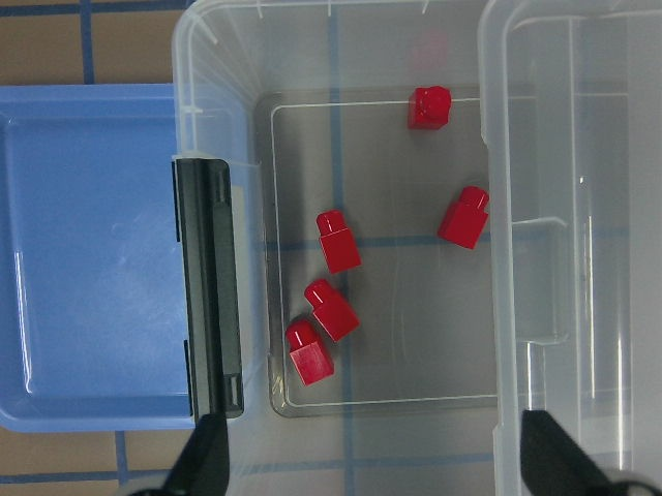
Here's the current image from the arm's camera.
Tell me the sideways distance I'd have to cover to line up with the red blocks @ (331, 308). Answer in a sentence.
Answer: For the fingers to line up with the red blocks @ (331, 308), the hand should shift 1.7 cm to the left.
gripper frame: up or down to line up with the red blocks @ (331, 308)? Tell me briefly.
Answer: You'd move down.
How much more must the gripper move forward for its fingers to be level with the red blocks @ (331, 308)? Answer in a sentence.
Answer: The approach-axis offset between the TCP and the red blocks @ (331, 308) is 29.5 cm.
